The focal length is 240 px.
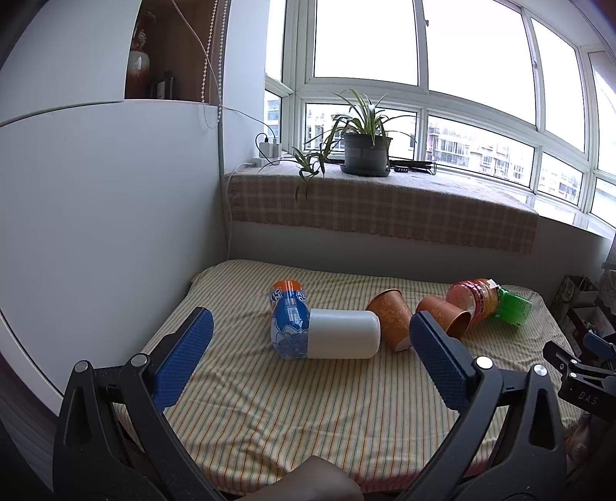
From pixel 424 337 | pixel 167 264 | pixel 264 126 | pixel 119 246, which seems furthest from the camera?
pixel 264 126

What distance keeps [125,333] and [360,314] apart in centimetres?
41.5

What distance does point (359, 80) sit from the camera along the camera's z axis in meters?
1.030

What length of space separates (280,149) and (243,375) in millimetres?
724

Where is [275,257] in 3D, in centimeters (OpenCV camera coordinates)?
(-9.5, 3.8, 66.9)

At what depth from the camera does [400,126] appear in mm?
1128

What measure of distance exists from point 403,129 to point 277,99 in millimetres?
696

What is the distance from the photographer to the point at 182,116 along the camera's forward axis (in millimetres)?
411

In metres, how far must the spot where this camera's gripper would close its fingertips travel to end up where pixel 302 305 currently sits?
0.224

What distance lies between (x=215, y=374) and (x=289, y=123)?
1214 mm

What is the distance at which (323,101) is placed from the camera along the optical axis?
3.686 ft

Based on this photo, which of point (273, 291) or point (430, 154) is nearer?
point (273, 291)

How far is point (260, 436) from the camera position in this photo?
0.653ft

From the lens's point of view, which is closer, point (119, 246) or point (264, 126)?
point (119, 246)

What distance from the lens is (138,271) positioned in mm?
361

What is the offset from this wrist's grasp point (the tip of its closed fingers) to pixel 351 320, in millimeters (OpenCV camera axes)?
(56, 67, 169)

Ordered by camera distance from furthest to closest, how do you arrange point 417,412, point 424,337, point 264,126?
point 264,126, point 417,412, point 424,337

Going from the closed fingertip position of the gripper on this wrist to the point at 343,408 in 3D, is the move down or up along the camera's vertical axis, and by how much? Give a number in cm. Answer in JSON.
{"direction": "down", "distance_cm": 16.9}

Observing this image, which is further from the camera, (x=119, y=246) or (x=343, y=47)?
(x=343, y=47)

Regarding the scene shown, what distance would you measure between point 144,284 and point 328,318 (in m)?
0.354

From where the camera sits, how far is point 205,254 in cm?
58.3

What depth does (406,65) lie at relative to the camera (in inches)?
37.01

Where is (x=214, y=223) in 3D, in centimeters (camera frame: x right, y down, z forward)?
(-25.8, -5.6, 61.2)

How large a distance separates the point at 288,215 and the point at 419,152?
944 millimetres

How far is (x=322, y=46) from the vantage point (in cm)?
97.8

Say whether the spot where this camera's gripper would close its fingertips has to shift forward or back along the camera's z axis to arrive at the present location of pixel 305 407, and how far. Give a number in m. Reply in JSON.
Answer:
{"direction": "forward", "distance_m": 0.113}

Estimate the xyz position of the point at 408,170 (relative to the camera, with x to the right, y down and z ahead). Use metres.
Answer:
(0.369, -0.272, 0.799)
